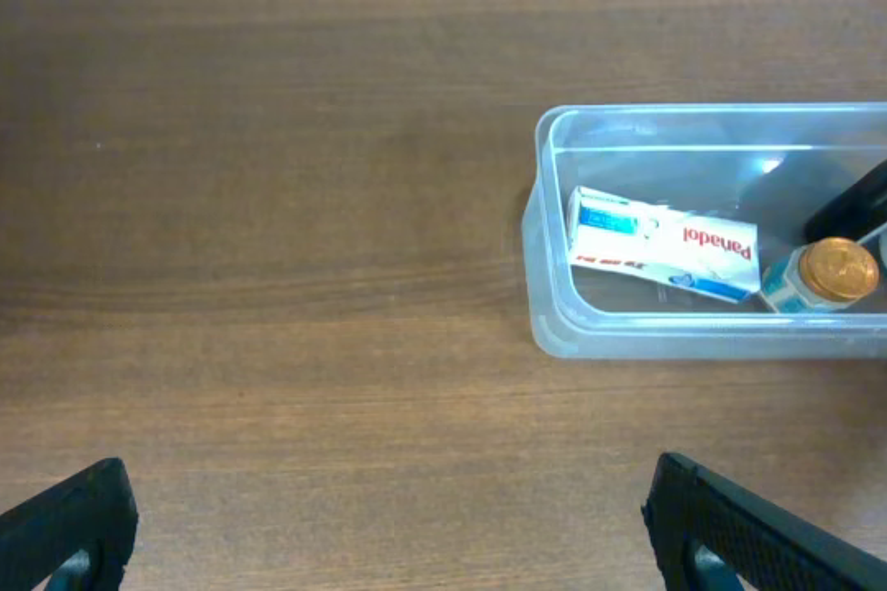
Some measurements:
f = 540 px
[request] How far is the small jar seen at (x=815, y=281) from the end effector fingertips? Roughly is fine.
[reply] Something like 34 cm.
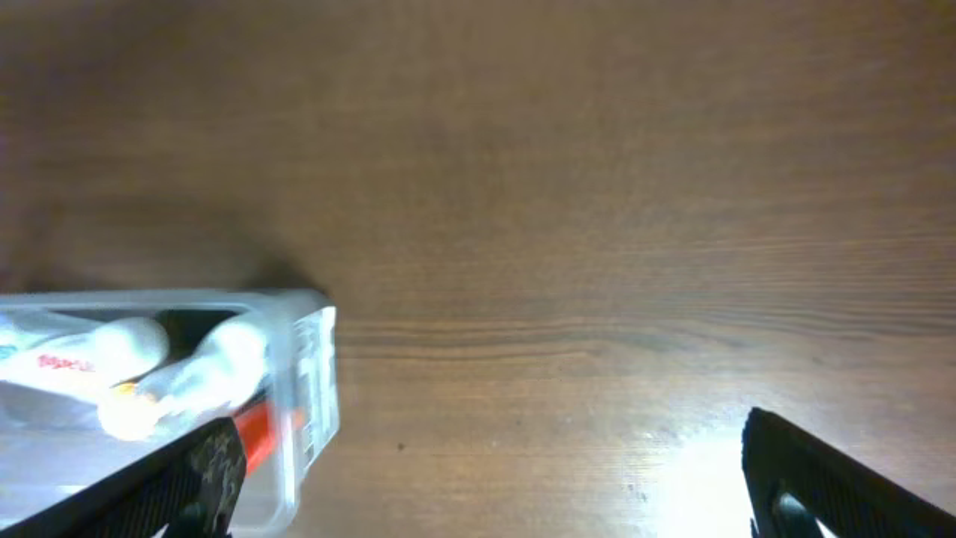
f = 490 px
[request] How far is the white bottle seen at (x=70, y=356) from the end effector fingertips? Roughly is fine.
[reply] Something like 37 cm.
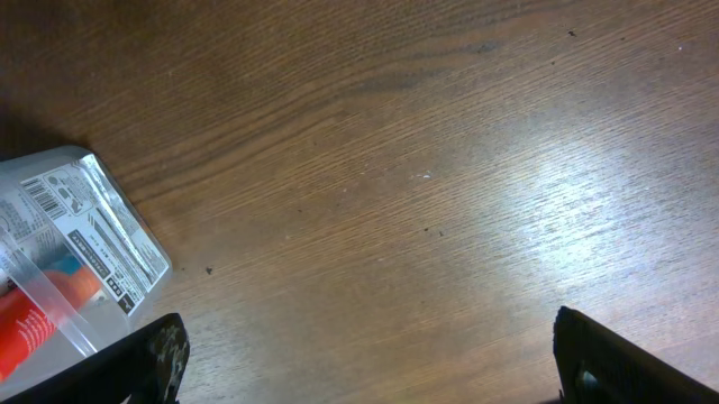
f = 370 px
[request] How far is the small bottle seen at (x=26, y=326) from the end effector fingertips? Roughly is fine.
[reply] Something like 17 cm.
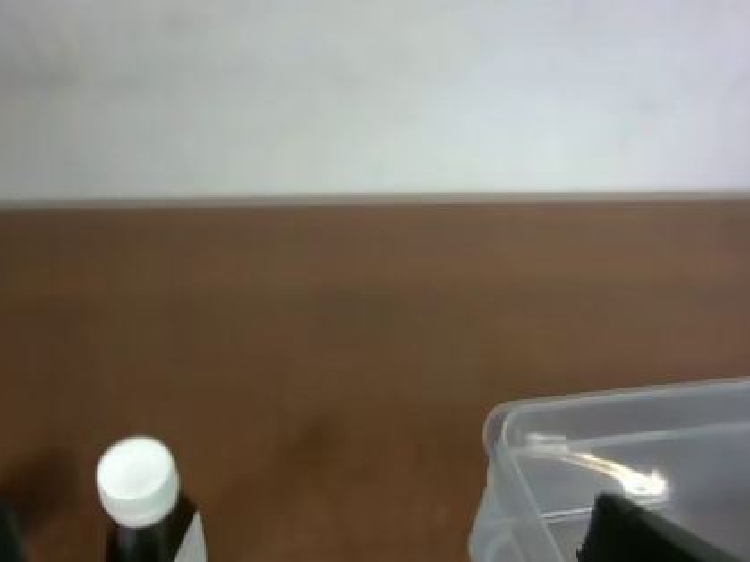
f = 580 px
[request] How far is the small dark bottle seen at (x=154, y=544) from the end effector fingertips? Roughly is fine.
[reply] Something like 16 cm.
